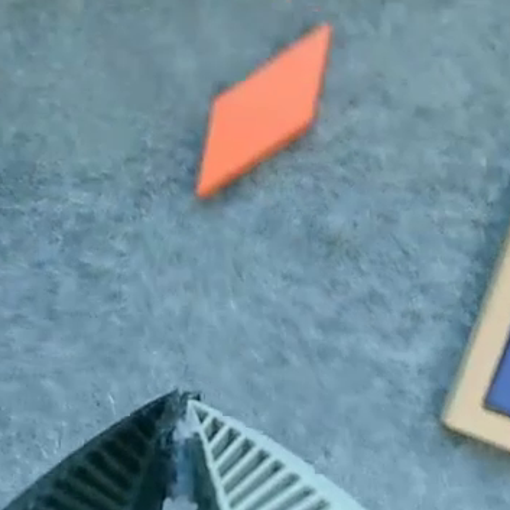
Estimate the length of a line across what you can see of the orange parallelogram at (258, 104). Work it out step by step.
Actual size ≈ 2.7 cm
Edges: (243, 82), (286, 143)
Size in pixels = sqrt((286 - 243)^2 + (143 - 82)^2) = 75 px
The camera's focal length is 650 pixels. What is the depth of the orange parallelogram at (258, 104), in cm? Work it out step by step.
Distance = focal length * actual size / size in pixels = 650 * 2.7 / 75 = 23.4 cm
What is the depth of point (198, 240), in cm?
24.2
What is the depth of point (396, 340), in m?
0.233
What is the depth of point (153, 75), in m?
0.244
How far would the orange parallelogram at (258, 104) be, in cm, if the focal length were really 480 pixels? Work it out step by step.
Distance = focal length * actual size / size in pixels = 480 * 2.7 / 75 = 17.3 cm
